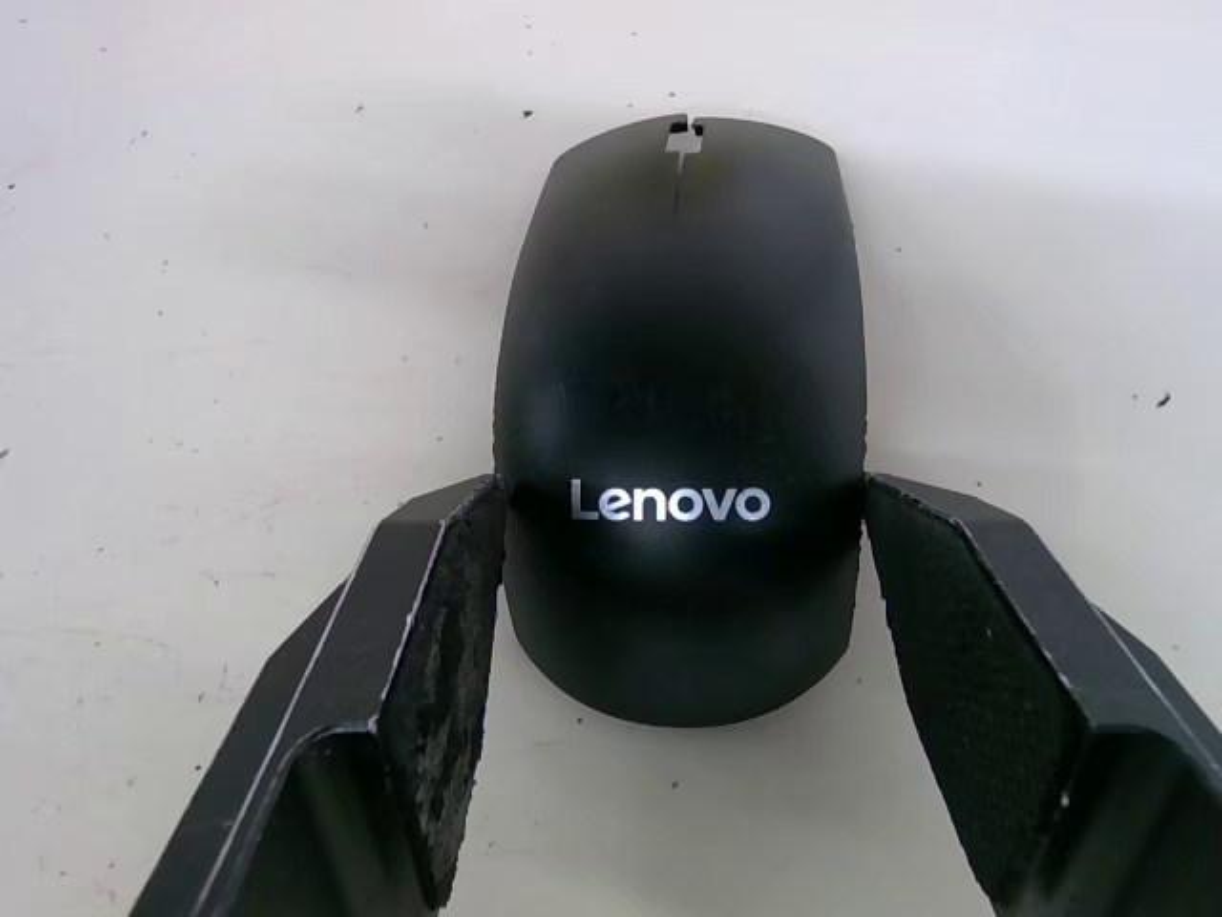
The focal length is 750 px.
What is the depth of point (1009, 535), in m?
0.070
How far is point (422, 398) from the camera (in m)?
0.127
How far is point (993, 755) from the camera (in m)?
0.066
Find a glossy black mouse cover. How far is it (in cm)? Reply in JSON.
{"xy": [680, 373], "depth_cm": 9.5}
